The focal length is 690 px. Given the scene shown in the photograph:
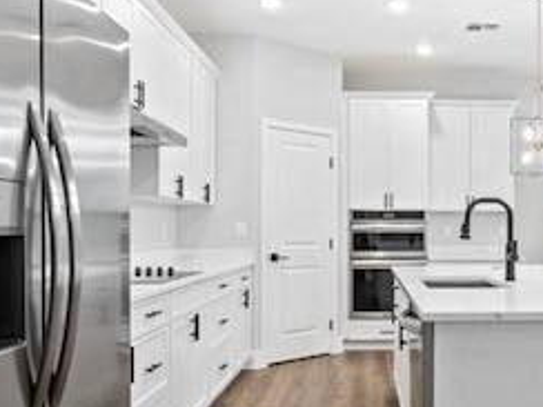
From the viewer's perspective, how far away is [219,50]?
21.0 feet

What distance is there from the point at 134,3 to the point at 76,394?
9.43 ft

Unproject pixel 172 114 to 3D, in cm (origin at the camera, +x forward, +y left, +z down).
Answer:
(490, 62, -58)

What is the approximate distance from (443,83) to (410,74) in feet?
1.21

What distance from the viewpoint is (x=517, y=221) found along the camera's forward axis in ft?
22.8

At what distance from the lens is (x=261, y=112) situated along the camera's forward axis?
625 centimetres

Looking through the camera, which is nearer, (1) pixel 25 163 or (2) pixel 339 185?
(1) pixel 25 163

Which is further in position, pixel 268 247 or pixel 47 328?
pixel 268 247

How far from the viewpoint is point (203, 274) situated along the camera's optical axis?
428cm

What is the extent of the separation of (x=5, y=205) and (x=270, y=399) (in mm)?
3648

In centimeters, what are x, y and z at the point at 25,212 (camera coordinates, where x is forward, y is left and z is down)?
(153, 48, 2)

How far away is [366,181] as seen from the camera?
268 inches

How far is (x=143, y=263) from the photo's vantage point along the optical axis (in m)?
5.19

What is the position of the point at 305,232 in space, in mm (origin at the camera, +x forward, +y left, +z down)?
(6422, -350, 277)

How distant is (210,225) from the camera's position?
6.12m

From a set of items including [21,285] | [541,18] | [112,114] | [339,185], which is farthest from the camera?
[339,185]

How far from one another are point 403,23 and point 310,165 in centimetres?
156

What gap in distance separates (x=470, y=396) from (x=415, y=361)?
590 millimetres

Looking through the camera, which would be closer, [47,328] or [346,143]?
[47,328]

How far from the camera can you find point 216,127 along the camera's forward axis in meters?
6.26

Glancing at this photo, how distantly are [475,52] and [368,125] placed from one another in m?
1.26

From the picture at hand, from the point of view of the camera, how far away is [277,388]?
516cm

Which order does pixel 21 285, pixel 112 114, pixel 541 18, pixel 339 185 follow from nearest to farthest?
pixel 21 285 → pixel 112 114 → pixel 541 18 → pixel 339 185
